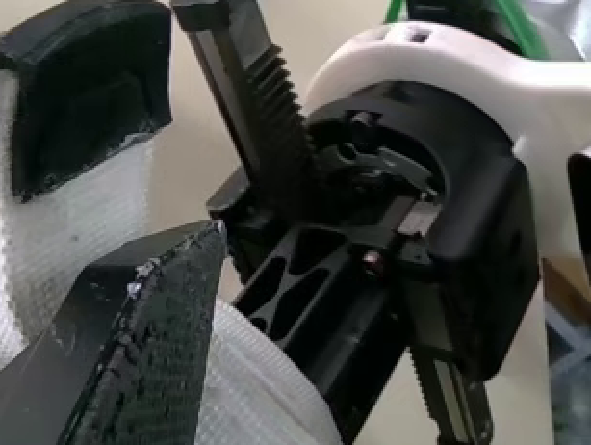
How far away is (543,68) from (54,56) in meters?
0.102

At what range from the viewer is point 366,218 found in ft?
0.509

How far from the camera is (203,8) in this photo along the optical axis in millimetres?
125

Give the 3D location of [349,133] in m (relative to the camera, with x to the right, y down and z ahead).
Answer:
(0.011, -0.018, 0.154)

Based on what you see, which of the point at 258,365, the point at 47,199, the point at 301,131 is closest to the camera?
the point at 47,199

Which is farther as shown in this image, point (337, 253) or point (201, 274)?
point (337, 253)

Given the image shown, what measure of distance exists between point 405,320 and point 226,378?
0.164ft

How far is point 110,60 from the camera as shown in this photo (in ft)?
0.271

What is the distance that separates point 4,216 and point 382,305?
79 mm

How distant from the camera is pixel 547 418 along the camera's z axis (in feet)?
0.882

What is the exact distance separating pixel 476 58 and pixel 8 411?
0.374ft

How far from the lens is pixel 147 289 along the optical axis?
0.258 feet

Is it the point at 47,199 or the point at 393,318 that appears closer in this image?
the point at 47,199

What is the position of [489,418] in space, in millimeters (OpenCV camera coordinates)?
(45, 45, 172)

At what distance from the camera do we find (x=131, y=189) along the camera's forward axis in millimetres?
90

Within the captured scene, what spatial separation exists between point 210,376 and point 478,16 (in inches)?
4.04

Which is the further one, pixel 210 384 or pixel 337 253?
pixel 337 253

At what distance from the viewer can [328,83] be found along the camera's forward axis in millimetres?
168

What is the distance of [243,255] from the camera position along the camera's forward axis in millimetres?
166

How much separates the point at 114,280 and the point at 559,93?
9.6cm

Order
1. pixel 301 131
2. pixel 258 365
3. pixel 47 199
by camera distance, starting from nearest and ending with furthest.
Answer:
1. pixel 47 199
2. pixel 258 365
3. pixel 301 131

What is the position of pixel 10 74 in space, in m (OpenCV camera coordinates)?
(-0.026, -0.014, 0.071)

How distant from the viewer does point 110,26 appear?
8.1 cm
